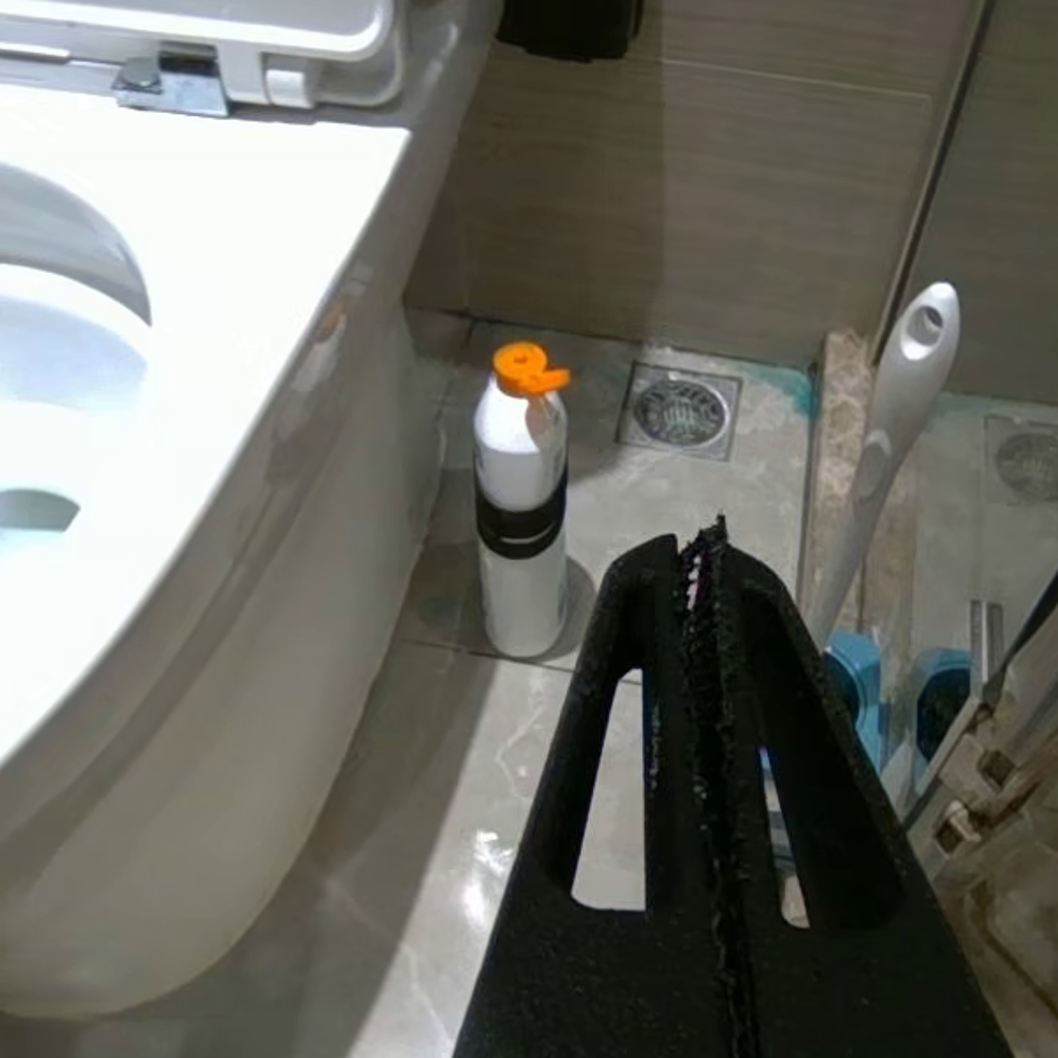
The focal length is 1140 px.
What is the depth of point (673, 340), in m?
0.966
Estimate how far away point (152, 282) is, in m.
0.464
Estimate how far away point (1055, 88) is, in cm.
70.7
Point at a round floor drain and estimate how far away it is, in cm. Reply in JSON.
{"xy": [687, 407], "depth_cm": 94.4}
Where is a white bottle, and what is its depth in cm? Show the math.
Location: (520, 506)
Endpoints: (474, 503), (565, 498)
Apparent span = √((565 − 474)² + (503 − 498)²) = 91 px
Actual span ≈ 5.5 cm
Depth = focal length × actual span / apparent span = 1140 × 5.5 / 91 = 68.9 cm
